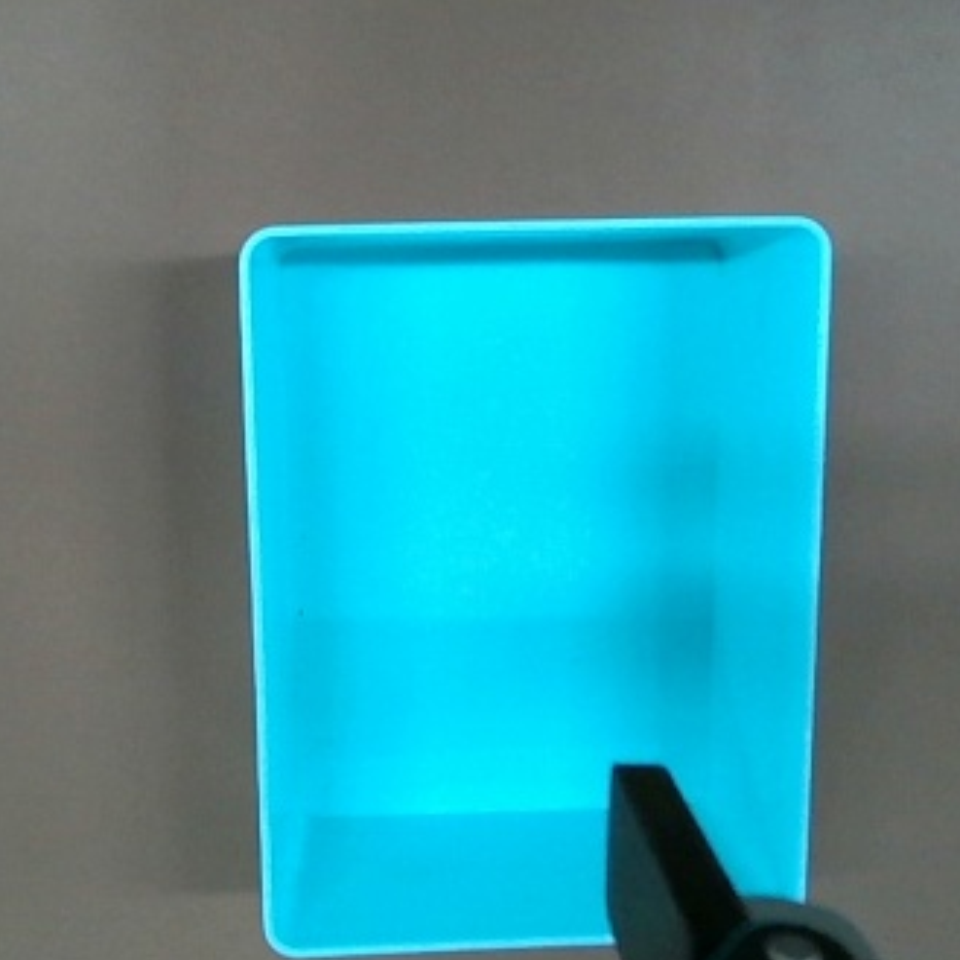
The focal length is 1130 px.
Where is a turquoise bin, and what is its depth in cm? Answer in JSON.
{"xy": [535, 436], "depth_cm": 55.7}
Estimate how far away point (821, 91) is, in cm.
54.3
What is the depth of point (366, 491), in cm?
55.9
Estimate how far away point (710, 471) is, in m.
0.561
